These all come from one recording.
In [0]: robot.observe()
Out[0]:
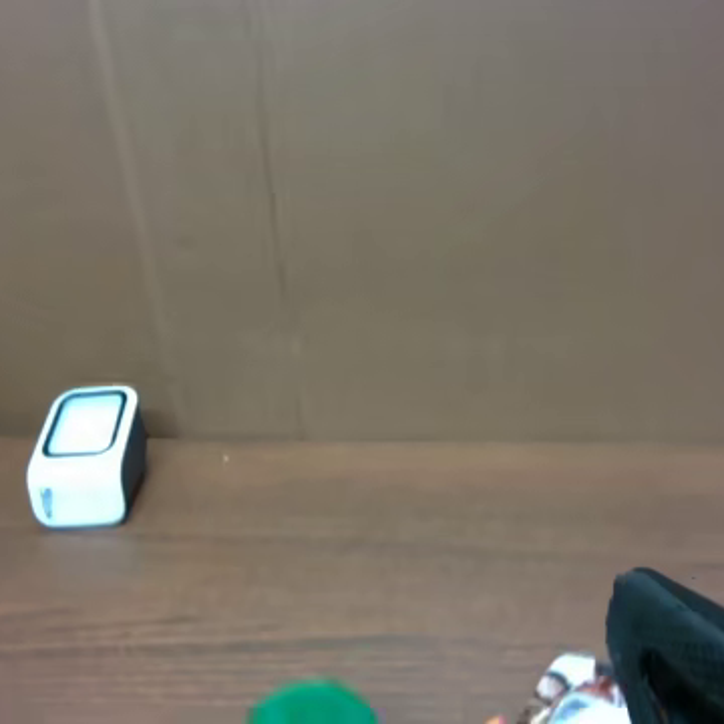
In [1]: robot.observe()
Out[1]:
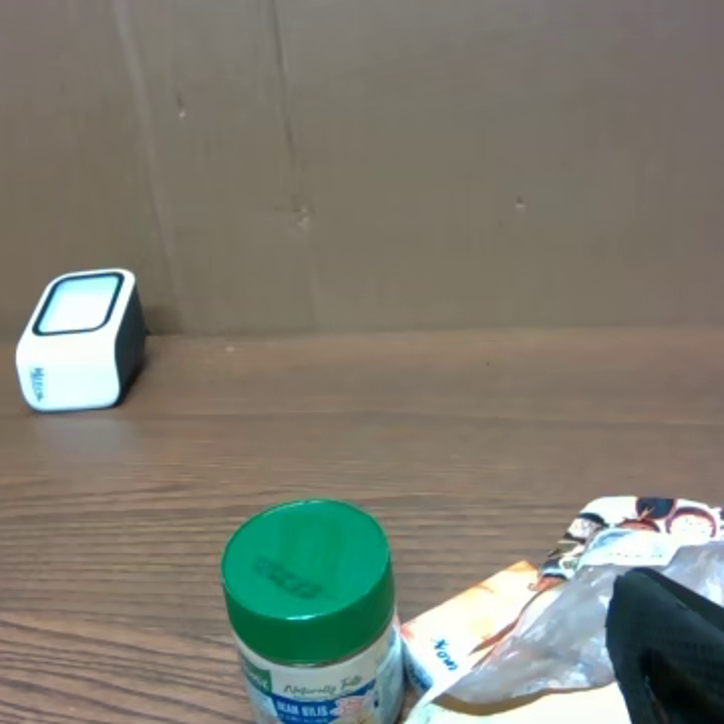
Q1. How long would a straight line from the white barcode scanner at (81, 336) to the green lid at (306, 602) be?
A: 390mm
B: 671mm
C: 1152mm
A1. A

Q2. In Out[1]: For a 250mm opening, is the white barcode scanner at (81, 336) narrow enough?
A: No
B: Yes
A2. B

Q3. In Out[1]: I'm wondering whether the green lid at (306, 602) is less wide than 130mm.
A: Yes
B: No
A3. A

